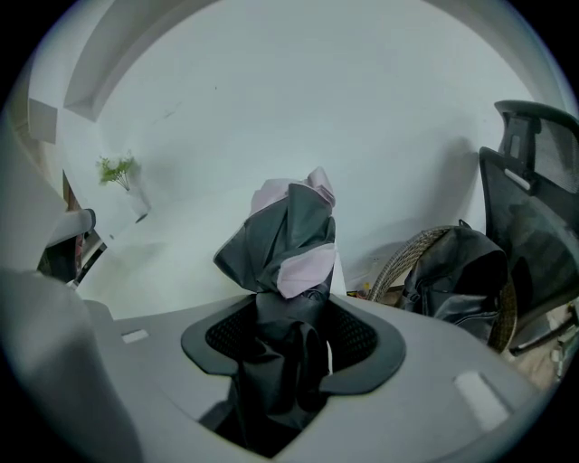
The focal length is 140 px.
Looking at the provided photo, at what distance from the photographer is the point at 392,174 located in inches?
12.46

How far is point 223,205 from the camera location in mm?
329

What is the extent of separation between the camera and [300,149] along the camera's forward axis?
0.312 metres

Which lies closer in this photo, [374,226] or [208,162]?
[208,162]

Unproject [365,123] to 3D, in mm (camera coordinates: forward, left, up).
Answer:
(250, -175, 251)

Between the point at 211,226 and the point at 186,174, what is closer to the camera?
the point at 211,226

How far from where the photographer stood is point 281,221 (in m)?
0.108

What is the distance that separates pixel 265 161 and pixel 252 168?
0.043 metres

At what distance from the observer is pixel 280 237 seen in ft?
0.352

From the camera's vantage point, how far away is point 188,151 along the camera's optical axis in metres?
0.321

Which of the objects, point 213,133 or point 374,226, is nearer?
point 213,133

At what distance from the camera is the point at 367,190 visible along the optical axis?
1.178ft

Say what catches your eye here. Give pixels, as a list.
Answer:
- folded umbrella [284, 236]

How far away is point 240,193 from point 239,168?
7.0cm

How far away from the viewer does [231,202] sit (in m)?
0.337

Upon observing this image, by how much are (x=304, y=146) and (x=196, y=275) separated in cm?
34.9

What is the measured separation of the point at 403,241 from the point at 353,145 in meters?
0.441

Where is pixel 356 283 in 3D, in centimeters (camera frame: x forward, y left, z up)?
(67.6, -36.0, -29.5)
